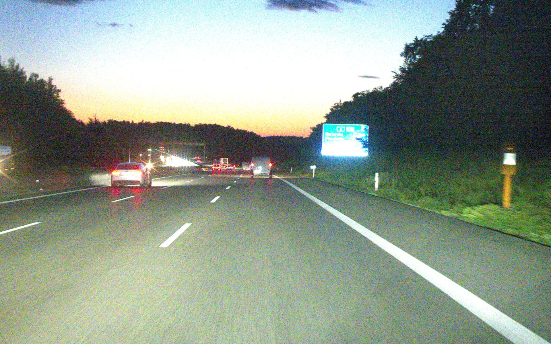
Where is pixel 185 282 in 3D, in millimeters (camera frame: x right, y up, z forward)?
(-1080, -1395, 12097)

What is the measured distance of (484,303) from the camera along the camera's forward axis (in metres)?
10.4

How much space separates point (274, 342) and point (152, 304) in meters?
2.40

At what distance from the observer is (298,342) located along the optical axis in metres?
8.13

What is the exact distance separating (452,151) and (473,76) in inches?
429

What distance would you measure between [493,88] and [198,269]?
37.6 meters

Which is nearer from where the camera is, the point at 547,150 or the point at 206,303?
the point at 206,303

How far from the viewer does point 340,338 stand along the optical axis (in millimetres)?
8361

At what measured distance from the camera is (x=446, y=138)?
5779 cm

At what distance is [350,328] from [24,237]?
426 inches

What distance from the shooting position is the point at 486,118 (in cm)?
5118

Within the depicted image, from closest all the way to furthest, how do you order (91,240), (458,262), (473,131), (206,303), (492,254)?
(206,303)
(458,262)
(492,254)
(91,240)
(473,131)

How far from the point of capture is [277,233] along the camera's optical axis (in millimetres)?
19981

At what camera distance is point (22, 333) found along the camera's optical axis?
835 cm

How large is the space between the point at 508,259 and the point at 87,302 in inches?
291

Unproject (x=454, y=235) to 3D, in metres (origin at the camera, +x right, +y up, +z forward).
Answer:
(3.63, -1.33, 19.69)

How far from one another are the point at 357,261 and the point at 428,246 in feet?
9.99

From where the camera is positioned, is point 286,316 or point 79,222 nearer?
point 286,316

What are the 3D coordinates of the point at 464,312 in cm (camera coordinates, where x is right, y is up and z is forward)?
(190, -142, 979)

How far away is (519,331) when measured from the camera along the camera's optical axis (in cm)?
879

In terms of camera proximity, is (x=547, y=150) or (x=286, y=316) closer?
(x=286, y=316)

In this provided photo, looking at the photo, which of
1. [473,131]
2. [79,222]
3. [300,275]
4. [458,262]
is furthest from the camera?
[473,131]

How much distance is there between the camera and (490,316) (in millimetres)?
9555
